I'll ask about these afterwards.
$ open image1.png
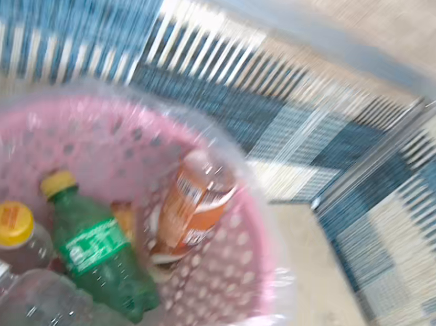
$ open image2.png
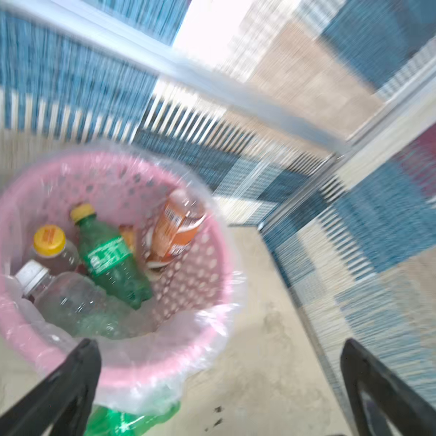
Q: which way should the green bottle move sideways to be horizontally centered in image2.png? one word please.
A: right
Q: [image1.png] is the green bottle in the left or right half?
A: left
